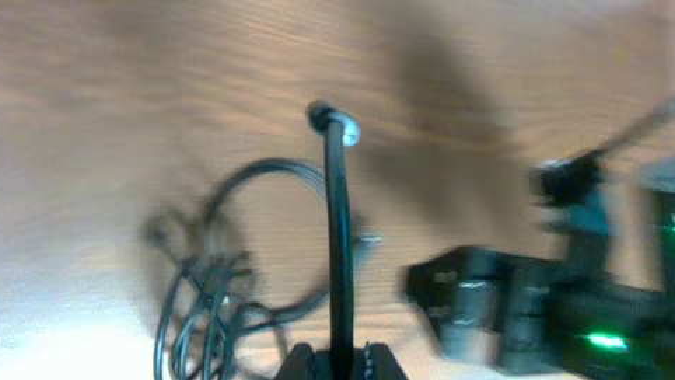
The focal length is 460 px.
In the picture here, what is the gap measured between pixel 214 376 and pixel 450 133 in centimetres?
32.1

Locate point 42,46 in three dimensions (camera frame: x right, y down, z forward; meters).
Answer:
(-0.190, -0.092, 0.297)

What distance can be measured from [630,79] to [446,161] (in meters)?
0.409

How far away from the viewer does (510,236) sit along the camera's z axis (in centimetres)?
51.4

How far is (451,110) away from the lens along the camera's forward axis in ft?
1.576

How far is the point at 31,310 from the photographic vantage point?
0.923ft

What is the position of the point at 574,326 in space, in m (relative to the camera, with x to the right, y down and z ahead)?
(0.128, 0.073, 0.239)

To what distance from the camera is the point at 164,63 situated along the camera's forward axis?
0.335 m

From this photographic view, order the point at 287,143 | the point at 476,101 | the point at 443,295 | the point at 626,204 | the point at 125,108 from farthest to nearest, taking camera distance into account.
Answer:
the point at 626,204
the point at 476,101
the point at 287,143
the point at 125,108
the point at 443,295

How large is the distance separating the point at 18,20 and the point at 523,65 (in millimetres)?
496

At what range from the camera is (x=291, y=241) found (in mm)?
376

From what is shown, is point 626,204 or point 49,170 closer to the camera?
point 49,170

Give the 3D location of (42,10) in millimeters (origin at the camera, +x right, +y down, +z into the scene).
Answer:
(-191, -116, 298)

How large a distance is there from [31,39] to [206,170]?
0.136 m

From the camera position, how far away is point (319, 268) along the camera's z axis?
1.271 ft

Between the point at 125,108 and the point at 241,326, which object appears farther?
the point at 241,326

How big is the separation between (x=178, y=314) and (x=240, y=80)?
0.605 ft

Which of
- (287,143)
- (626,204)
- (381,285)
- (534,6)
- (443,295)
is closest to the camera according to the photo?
(443,295)

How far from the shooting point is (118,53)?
32.0cm

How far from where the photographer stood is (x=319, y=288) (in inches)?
15.20

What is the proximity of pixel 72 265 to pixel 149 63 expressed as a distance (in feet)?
0.488

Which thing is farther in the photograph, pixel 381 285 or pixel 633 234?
pixel 633 234

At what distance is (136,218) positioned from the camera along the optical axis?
31.7cm
